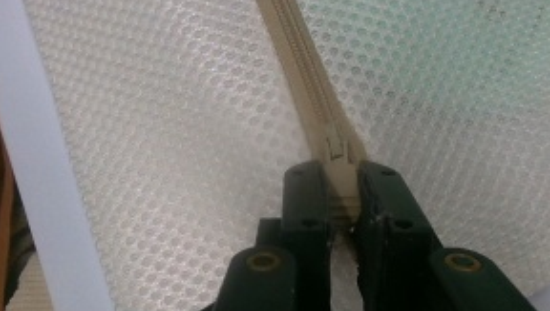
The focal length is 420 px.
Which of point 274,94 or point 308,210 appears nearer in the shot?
point 308,210

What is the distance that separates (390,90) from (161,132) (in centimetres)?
8.1

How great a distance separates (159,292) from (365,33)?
0.365 feet

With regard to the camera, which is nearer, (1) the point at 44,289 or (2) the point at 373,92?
(2) the point at 373,92

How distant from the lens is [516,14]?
0.149 metres

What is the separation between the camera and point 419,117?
0.462 feet

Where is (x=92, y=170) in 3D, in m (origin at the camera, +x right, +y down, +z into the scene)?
(-0.063, 0.005, 0.146)

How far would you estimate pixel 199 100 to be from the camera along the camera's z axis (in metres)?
0.148

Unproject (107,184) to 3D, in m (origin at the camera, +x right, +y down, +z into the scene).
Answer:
(-0.057, 0.010, 0.144)

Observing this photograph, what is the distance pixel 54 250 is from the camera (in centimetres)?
14.1

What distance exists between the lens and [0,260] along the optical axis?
0.684 ft

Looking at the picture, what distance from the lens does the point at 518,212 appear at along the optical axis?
0.428 ft

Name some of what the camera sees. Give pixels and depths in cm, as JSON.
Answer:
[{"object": "zipper slider", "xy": [333, 153], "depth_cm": 11.0}]

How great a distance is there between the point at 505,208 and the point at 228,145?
9.4 cm

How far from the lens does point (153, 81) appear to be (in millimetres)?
153

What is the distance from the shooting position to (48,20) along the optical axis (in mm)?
163

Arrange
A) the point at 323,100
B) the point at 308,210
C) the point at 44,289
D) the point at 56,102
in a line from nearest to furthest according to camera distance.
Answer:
the point at 308,210, the point at 323,100, the point at 56,102, the point at 44,289

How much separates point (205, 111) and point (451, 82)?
0.284 feet
